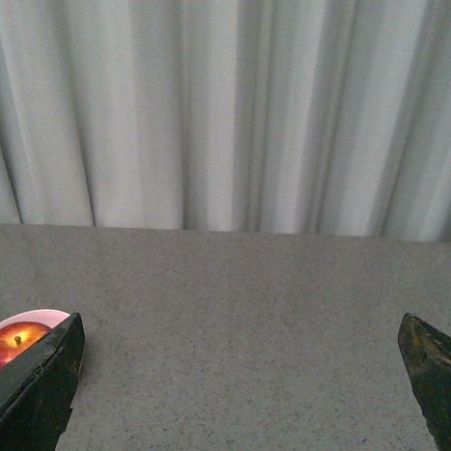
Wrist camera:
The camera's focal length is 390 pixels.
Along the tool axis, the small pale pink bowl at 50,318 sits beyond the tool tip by 28 cm.
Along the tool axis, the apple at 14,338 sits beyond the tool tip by 22 cm.
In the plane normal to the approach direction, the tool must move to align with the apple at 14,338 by 21 cm left and 23 cm down.
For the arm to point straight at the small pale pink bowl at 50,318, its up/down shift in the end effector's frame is 25 cm down.
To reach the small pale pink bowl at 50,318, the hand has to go left.
